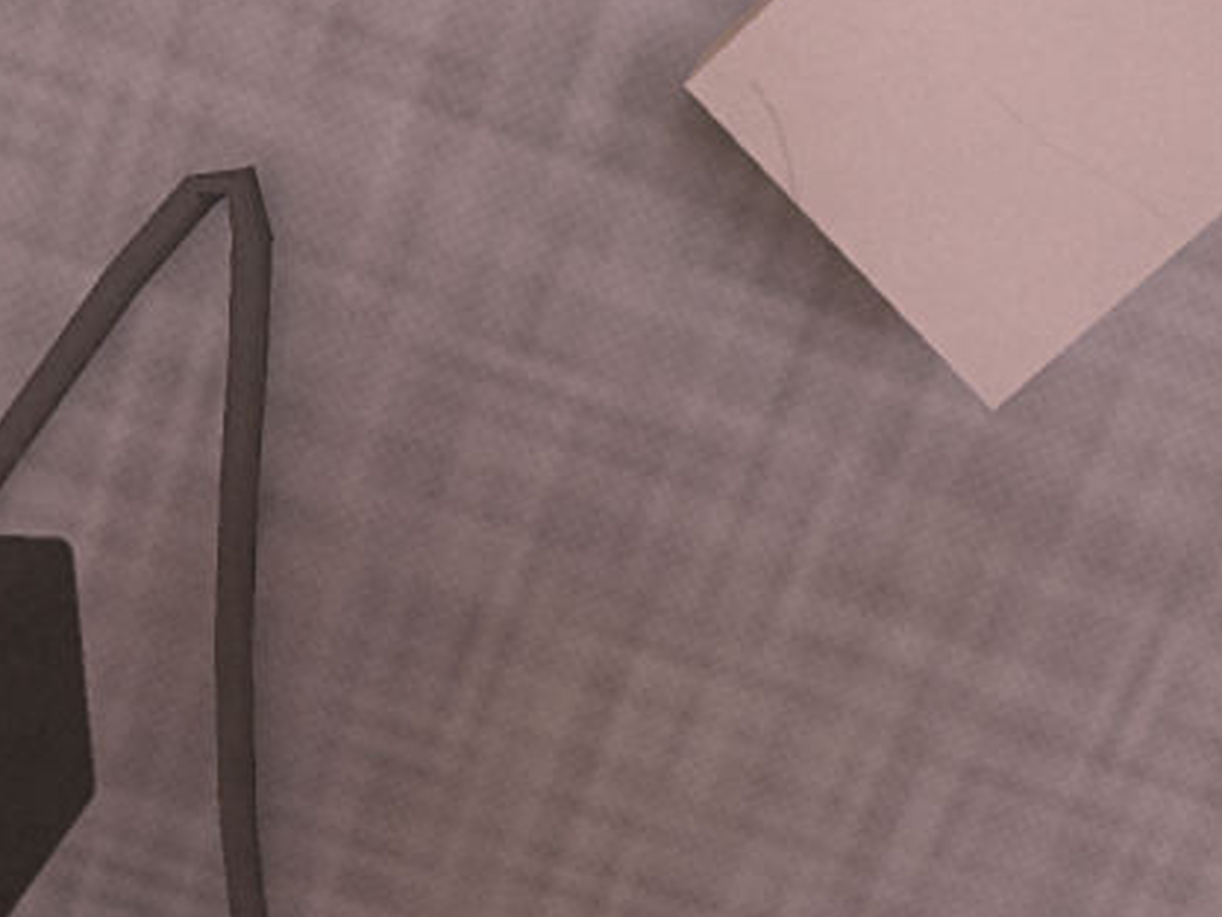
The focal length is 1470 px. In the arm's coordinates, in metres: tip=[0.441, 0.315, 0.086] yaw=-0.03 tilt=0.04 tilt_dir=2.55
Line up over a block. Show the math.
Block: pixel (1011, 80)
Where the gripper would land: (729, 379)
Offset right in the image ~ 0.028 m
Offset up in the image ~ 0.043 m
Image right, in the arm's axes = (cos(yaw), sin(yaw)) = (cos(-0.03), sin(-0.03)) = (1.000, -0.030)
Image up, in the arm's axes = (-sin(yaw), cos(yaw)) = (0.030, 1.000)
Move = offset right * image right + offset up * image up = 0.028 * (1.000, -0.030) + 0.043 * (0.030, 1.000) = (0.029, 0.042) m
Target = tip + move = (0.441, 0.315) + (0.029, 0.042) = (0.470, 0.357) m
Distance to move = sqrt(0.029**2 + 0.042**2) = 0.051 m
Already lined up (within 0.02 m)? 0.051 >= 0.02, so no
